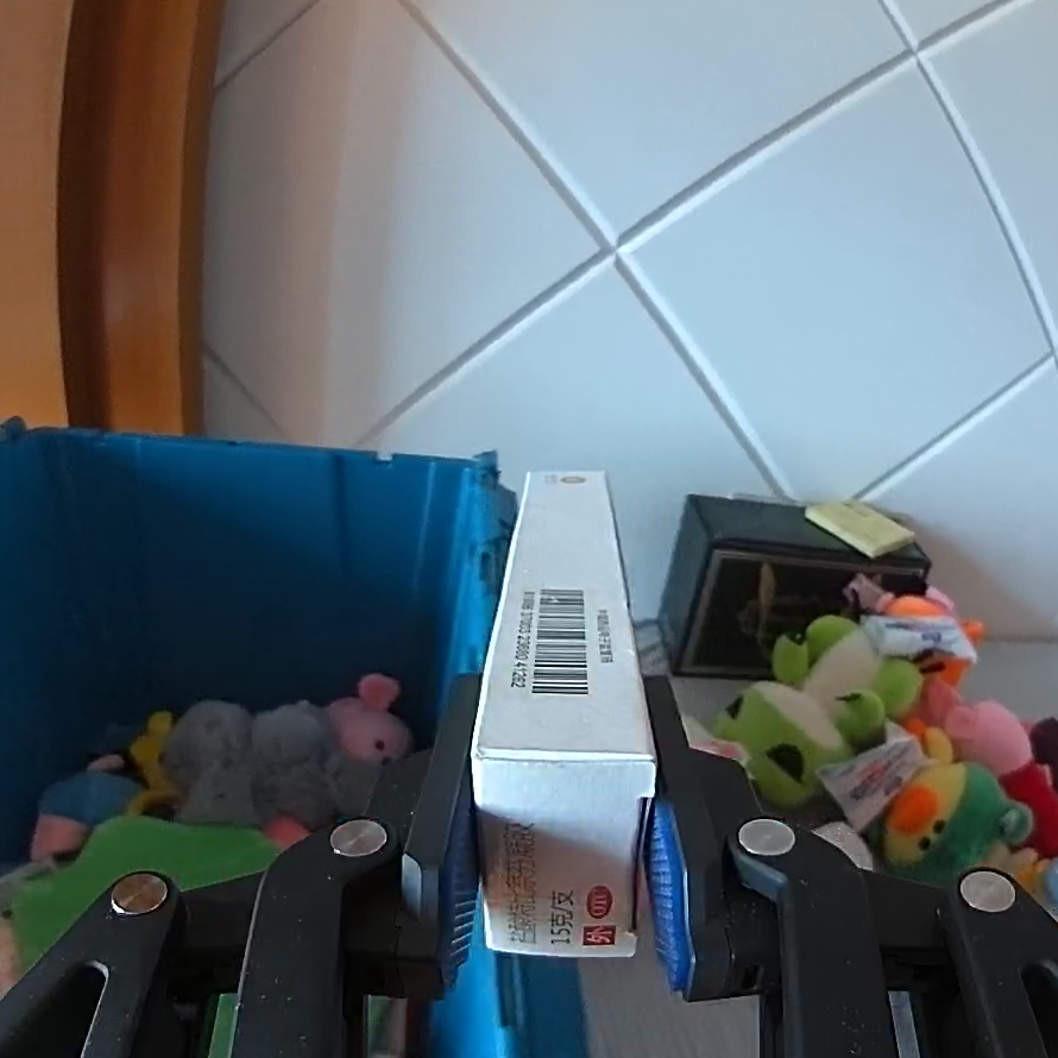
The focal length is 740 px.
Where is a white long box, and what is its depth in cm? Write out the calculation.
Pixel: (561, 742)
Endpoints: (478, 715), (647, 715)
Span in pixels = 647 - 478 = 169 px
Physical span ≈ 2.3 cm
Depth = focal length · physical span / span in pixels = 740 · 2.3 / 169 = 10.1 cm
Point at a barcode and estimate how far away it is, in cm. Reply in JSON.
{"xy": [561, 656], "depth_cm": 11.2}
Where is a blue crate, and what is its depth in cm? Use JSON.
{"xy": [73, 586], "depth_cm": 53.1}
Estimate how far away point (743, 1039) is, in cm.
43.2
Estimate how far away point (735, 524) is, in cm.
78.8
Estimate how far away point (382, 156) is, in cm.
68.7
